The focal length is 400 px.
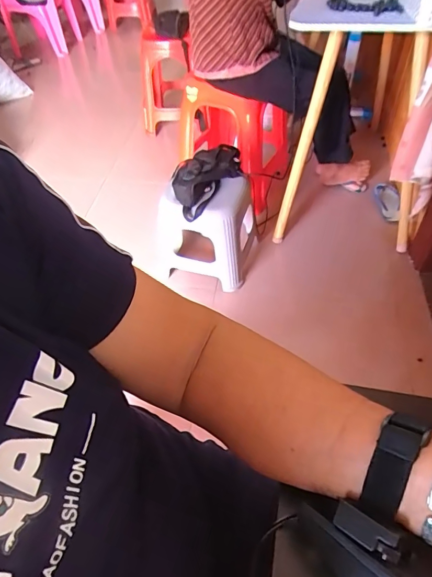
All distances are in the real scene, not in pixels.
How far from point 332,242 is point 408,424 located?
1.477 metres

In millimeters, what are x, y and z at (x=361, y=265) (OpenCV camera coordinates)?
(575, -92, 1597)

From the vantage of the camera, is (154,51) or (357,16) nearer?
(357,16)

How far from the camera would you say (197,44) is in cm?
132.9

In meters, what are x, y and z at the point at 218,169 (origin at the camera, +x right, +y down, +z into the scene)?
(0.009, -0.385, 1.315)

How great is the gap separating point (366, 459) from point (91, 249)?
21.9 centimetres

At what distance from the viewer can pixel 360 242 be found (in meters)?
1.631

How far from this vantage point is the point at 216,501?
381mm

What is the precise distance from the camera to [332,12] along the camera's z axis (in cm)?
118.6

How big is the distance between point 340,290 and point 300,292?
0.152 metres

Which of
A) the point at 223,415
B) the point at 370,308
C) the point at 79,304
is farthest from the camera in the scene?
the point at 370,308

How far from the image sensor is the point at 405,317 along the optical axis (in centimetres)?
147.7

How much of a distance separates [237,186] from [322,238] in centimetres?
50.5

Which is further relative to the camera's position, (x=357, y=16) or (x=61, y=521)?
(x=357, y=16)

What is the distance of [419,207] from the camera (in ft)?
4.461

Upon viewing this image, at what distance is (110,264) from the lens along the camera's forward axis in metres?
0.288

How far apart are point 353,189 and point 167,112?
97.3cm

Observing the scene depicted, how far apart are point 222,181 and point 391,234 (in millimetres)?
737

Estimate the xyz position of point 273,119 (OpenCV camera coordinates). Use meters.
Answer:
(0.253, -0.748, 1.787)

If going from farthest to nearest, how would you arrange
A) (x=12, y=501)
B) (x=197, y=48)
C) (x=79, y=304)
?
1. (x=197, y=48)
2. (x=79, y=304)
3. (x=12, y=501)

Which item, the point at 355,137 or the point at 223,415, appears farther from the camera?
the point at 355,137

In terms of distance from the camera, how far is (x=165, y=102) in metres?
2.311

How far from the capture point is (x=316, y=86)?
1.246m
